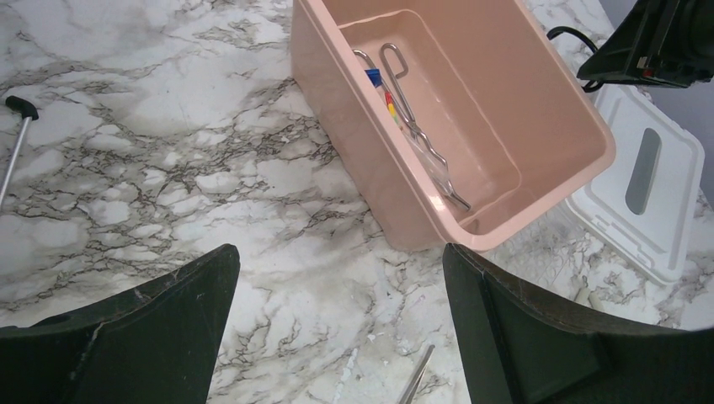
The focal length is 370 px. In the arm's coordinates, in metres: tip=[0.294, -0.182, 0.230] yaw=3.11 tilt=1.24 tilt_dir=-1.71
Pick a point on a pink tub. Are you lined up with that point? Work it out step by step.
Pink tub: pixel (509, 118)
Going straight down, the gripper lands at: (282, 302)
Gap right in the image: about 0.228 m
Gap up in the image: about 0.198 m
Image right, in the arm's axes = (cos(yaw), sin(yaw)) = (cos(3.11), sin(3.11)) = (-1.000, 0.032)
Image up, in the arm's axes = (-sin(yaw), cos(yaw)) = (-0.032, -1.000)
Move = gap right * image right + gap up * image up = 0.228 * (-1.000, 0.032) + 0.198 * (-0.032, -1.000) = (-0.234, -0.191) m
New position = tip + move = (0.294, -0.182) + (-0.234, -0.191) = (0.060, -0.373) m
Length of the move = sqrt((-0.234)^2 + (-0.191)^2) = 0.302 m
Lined up (within 0.02 m)? 0.302 >= 0.02, so no
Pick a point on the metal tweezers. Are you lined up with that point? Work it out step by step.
Metal tweezers: pixel (405, 113)
Going straight down, the gripper lands at: (282, 302)
Gap right in the image: about 0.132 m
Gap up in the image: about 0.227 m
Image right, in the arm's axes = (cos(yaw), sin(yaw)) = (cos(3.11), sin(3.11)) = (-1.000, 0.032)
Image up, in the arm's axes = (-sin(yaw), cos(yaw)) = (-0.032, -1.000)
Move = gap right * image right + gap up * image up = 0.132 * (-1.000, 0.032) + 0.227 * (-0.032, -1.000) = (-0.139, -0.223) m
New position = tip + move = (0.294, -0.182) + (-0.139, -0.223) = (0.155, -0.405) m
Length of the move = sqrt((-0.139)^2 + (-0.223)^2) = 0.263 m
Lined up (within 0.02 m)? 0.263 >= 0.02, so no
